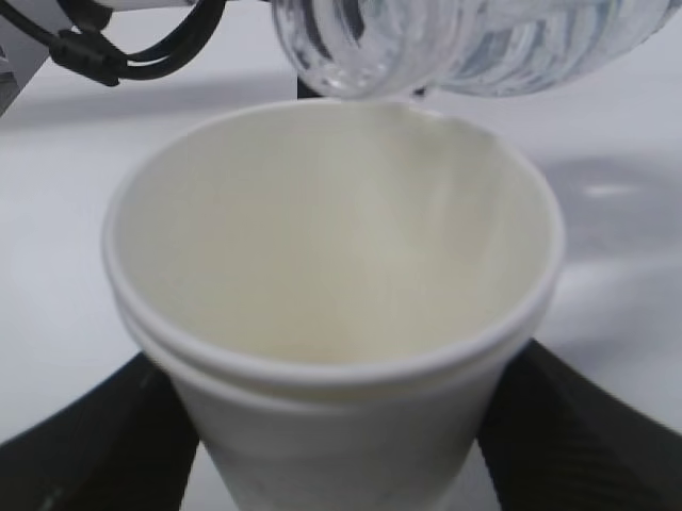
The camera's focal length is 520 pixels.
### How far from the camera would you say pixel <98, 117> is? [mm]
About 352 mm.

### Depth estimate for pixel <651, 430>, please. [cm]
About 7 cm.

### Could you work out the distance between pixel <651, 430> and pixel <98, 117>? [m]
About 0.36 m.

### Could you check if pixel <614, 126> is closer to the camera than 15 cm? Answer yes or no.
No.

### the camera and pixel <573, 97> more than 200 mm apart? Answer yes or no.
Yes.

